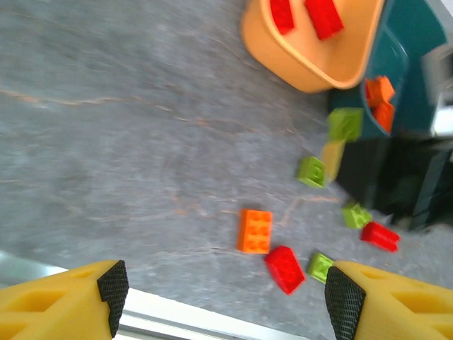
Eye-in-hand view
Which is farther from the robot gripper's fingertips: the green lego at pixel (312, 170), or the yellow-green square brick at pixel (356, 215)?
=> the yellow-green square brick
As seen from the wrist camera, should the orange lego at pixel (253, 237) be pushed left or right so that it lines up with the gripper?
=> left
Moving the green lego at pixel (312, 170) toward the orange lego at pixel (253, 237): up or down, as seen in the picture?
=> down
